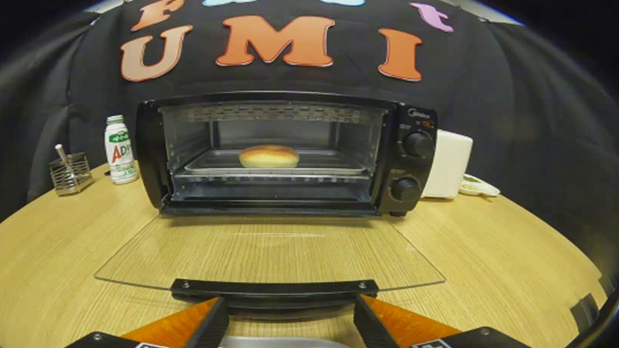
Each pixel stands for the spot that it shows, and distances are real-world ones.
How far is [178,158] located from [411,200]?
319 mm

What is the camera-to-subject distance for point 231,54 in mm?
675

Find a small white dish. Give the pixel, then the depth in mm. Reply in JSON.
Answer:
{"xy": [477, 186], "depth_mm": 531}

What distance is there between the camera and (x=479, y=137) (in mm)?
792

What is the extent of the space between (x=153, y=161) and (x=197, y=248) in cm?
13.4

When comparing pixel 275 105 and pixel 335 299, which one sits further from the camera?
pixel 275 105

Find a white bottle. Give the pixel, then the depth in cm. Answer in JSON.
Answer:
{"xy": [121, 150], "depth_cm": 41.8}

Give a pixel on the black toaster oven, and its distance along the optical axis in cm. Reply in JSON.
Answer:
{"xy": [413, 162], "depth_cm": 28.3}

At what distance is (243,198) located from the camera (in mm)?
302

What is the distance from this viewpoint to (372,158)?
0.303 metres

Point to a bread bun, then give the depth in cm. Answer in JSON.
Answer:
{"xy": [268, 156], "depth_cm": 31.2}

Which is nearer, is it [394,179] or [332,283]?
[332,283]

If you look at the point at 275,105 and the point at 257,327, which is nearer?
the point at 257,327

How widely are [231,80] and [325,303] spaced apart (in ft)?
2.497

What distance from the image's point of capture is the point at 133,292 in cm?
15.6

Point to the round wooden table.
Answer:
(25,276)

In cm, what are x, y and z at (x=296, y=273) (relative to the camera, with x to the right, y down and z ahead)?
(-1.1, 10.6, 21.3)

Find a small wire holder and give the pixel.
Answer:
[71, 173]

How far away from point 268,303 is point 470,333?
0.123 m

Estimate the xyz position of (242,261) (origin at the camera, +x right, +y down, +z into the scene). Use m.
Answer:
(-0.067, 0.097, 0.225)

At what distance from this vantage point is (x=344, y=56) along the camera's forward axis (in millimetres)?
697

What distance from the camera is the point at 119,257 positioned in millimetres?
198

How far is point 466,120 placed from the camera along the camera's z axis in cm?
77.2
